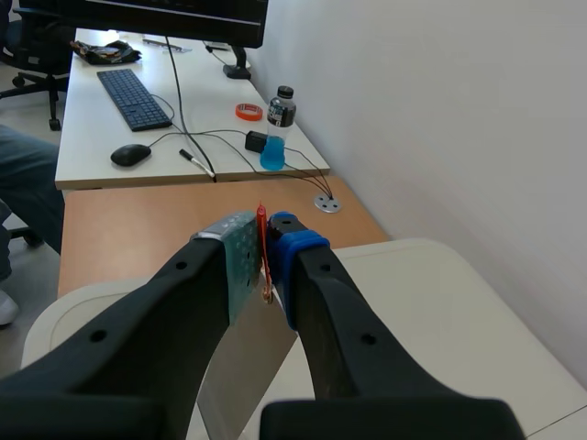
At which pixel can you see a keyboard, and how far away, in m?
(134,96), 1.090 m

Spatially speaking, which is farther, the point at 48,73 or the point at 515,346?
the point at 48,73

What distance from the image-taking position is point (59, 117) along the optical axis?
208.8 centimetres

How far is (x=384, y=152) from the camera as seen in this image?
85.7 cm

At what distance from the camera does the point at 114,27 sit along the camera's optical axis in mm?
1050

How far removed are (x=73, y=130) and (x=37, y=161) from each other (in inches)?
9.88

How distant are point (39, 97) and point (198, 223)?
216.5 centimetres

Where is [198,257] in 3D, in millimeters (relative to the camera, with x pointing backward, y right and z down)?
(-93, -26, 10)

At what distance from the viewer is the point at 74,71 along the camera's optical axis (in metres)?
1.165

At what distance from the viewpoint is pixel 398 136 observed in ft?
2.649

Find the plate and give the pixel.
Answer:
(241, 366)

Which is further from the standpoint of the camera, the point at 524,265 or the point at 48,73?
the point at 48,73

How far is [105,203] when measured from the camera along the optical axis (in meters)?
0.765

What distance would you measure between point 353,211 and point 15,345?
3.903ft

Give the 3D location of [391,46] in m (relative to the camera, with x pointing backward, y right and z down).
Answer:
(-0.793, 0.205, -0.382)

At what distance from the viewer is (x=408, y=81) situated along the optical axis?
29.94 inches

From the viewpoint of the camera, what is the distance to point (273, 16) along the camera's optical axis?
1.313m

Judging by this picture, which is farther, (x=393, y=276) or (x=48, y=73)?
(x=48, y=73)

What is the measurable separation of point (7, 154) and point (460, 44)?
120.8cm

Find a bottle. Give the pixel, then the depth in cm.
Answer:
[276,127], 91.6 cm
